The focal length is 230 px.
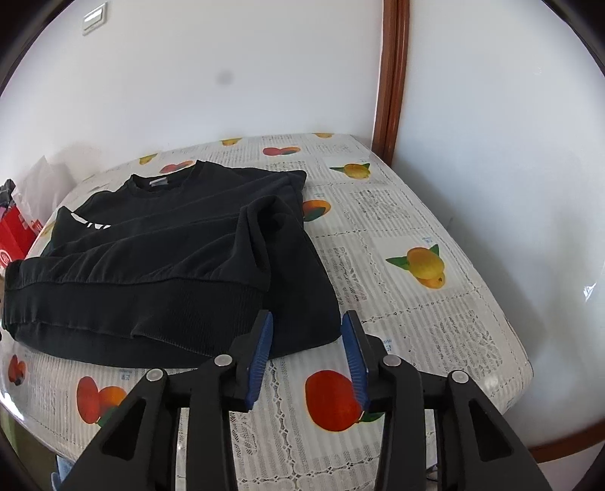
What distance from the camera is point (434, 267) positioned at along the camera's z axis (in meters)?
0.25

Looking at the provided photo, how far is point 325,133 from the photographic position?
0.59 meters

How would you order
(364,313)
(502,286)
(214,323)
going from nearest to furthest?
(214,323)
(364,313)
(502,286)

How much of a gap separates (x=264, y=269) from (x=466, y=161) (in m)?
0.44

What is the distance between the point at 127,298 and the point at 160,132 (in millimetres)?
538

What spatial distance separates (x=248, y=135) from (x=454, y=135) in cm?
51.4

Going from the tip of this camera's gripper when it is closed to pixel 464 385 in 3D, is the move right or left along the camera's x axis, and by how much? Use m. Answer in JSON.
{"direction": "right", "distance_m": 0.052}

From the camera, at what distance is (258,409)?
0.15 meters

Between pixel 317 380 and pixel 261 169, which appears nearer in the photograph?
pixel 317 380

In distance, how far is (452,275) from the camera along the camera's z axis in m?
0.25

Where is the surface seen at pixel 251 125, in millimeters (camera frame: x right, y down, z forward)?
(-150, -355, 543)

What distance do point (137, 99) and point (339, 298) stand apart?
2.257 ft

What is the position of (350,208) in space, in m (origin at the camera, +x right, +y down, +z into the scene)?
(0.063, -0.070, 0.327)

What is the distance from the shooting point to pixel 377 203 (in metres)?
0.34

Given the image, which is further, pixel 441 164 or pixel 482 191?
pixel 441 164

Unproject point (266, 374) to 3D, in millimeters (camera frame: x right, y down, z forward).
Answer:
(-33, 98, 174)

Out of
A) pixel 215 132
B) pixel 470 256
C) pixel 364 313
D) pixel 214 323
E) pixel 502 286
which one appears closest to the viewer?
pixel 214 323

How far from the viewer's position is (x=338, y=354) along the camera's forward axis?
7.27 inches

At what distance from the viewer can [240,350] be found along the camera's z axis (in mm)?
82

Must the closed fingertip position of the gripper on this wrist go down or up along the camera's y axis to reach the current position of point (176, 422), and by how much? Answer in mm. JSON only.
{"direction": "down", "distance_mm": 21}

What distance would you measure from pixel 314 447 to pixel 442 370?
0.13 meters

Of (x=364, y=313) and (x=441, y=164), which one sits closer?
(x=364, y=313)

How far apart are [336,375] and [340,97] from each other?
643 millimetres

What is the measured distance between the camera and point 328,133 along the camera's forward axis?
1.934 feet

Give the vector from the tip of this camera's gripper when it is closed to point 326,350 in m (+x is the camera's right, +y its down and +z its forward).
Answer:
(0.016, 0.044, 0.057)

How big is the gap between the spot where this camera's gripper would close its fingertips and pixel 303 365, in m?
0.07

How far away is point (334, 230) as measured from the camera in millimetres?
291
